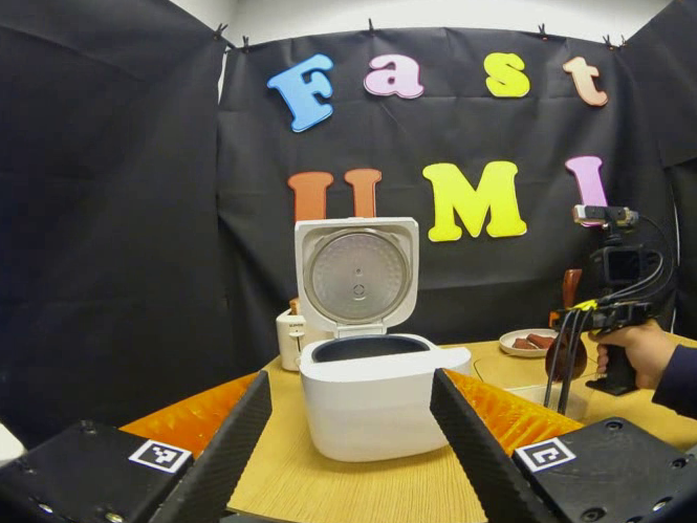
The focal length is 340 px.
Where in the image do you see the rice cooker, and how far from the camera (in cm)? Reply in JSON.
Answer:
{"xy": [373, 391], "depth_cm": 36.2}

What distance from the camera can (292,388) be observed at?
689 mm

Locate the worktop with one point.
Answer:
(365, 487)

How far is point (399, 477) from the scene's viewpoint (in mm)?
352

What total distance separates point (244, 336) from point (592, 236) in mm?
1314

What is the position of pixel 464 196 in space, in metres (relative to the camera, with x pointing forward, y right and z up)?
(1.064, 0.395, 0.245)

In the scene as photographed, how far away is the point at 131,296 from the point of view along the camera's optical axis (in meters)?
0.76

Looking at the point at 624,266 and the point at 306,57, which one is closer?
the point at 624,266

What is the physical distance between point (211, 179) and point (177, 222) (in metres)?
0.23

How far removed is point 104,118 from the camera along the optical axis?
0.63 metres

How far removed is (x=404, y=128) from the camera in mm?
1082

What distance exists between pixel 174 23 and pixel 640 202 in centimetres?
189.1

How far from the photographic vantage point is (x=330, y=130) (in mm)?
1102

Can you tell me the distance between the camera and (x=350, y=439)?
37.3 cm

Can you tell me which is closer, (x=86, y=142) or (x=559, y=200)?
(x=86, y=142)

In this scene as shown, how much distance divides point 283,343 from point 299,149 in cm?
75.2

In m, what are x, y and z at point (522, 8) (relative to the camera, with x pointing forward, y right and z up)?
(1.101, 0.937, 1.515)

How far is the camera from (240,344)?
111.9cm

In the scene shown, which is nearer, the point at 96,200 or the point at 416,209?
the point at 96,200
